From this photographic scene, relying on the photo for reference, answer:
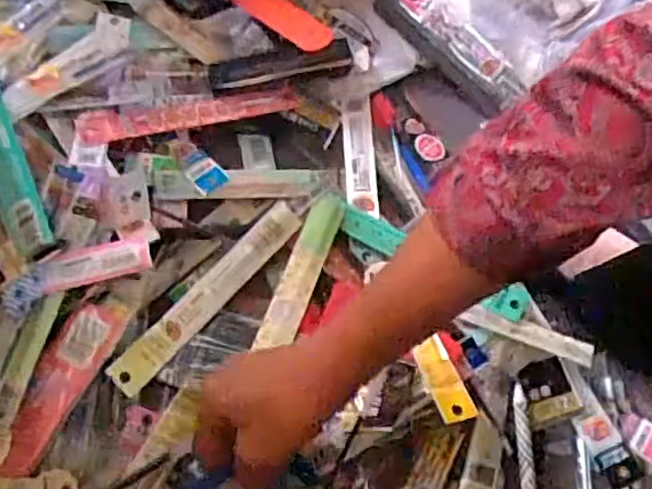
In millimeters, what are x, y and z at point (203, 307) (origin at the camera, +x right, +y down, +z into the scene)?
(-89, 46, 504)

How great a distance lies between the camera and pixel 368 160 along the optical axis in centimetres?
57.4

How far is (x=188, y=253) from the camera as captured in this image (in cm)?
51.3

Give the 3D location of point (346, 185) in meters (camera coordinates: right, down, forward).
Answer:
(0.017, -0.048, 0.561)

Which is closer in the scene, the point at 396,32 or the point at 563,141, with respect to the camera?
the point at 563,141

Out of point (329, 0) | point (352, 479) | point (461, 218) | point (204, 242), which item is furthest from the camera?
point (329, 0)

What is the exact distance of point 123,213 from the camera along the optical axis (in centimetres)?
47.8

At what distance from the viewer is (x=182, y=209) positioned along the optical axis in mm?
532

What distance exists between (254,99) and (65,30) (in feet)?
0.515

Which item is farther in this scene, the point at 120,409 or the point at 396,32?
the point at 396,32

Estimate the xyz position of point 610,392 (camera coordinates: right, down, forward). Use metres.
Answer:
(0.211, 0.110, 0.514)

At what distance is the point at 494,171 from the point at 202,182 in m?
0.280

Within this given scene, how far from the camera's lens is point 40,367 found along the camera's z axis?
465mm

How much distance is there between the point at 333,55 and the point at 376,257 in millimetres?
178

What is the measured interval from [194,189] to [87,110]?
0.097 meters

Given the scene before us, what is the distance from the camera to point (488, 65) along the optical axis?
23.43 inches

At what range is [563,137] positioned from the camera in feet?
0.942

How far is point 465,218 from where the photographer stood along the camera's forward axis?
1.039 ft

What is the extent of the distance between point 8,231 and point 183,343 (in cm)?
13.9

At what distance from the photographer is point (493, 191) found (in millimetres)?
305

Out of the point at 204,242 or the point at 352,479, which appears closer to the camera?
the point at 352,479

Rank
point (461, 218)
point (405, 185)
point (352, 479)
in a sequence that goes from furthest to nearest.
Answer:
point (405, 185) → point (352, 479) → point (461, 218)

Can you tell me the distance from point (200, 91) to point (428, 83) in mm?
199
